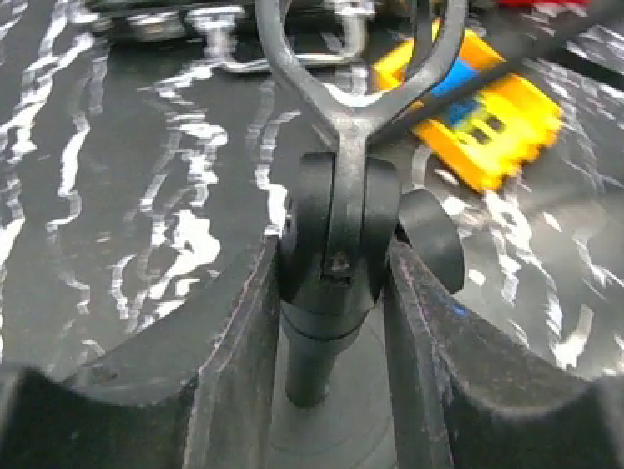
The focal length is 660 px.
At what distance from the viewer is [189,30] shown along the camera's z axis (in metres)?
0.457

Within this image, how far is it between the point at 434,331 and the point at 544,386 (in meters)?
0.023

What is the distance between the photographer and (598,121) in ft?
1.363

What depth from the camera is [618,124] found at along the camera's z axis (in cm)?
41.4

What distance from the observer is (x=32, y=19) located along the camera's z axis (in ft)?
1.648

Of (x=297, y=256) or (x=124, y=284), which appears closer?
(x=297, y=256)

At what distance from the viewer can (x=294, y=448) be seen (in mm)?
282

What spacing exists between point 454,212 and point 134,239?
202mm

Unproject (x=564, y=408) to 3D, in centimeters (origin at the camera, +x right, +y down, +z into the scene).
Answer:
(1.5, 1.0, 4.0)

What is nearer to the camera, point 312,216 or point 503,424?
point 503,424

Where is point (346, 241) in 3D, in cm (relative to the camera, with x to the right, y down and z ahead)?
(0.7, 0.1, 12.5)

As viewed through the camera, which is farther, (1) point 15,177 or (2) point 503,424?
(1) point 15,177

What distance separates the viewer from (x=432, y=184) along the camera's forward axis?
1.351 ft

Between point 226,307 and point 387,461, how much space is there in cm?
20.6

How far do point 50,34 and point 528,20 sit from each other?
1.175 ft

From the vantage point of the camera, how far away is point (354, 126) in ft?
0.428

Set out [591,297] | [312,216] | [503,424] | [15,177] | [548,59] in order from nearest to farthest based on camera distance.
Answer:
[503,424]
[312,216]
[548,59]
[591,297]
[15,177]

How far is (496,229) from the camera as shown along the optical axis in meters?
0.396

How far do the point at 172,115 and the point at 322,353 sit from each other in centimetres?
32.5

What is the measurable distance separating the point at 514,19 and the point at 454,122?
4.10 inches

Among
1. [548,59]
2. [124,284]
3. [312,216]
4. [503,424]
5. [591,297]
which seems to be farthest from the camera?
[124,284]

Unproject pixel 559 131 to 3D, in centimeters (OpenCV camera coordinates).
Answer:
(16.2, -6.8, 41.6)

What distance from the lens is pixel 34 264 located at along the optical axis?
16.61 inches
